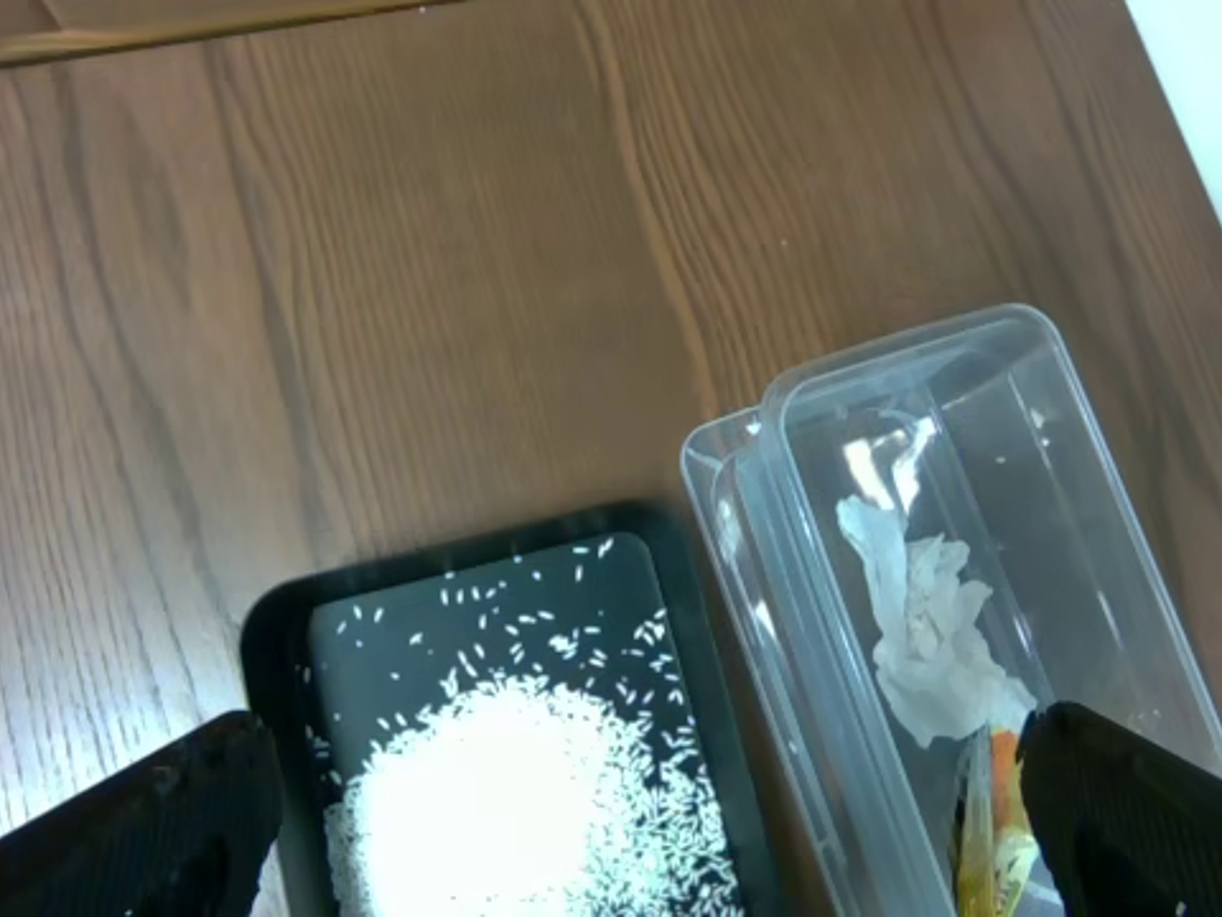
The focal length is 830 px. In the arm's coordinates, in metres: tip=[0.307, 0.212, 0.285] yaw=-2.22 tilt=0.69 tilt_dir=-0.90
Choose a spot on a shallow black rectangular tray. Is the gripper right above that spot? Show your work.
Shallow black rectangular tray: at (278, 658)
Spot straight below the gripper: (509, 661)
Offset right in the image ≈ -0.099 m
Offset up in the image ≈ 0.000 m
Image right, in the arm's axes = (cos(yaw), sin(yaw)) = (cos(-2.22), sin(-2.22)) = (-0.605, -0.797)
Image up, in the arm's axes = (-sin(yaw), cos(yaw)) = (0.797, -0.605)
Move = offset right * image right + offset up * image up = -0.099 * (-0.605, -0.797) + 0.000 * (0.797, -0.605) = (0.060, 0.079) m
Target = tip + move = (0.307, 0.212) + (0.060, 0.079) = (0.367, 0.291) m
Length of the move = sqrt(0.060^2 + 0.079^2) = 0.099 m
Lined up (within 0.02 m)? 0.099 >= 0.02, so no
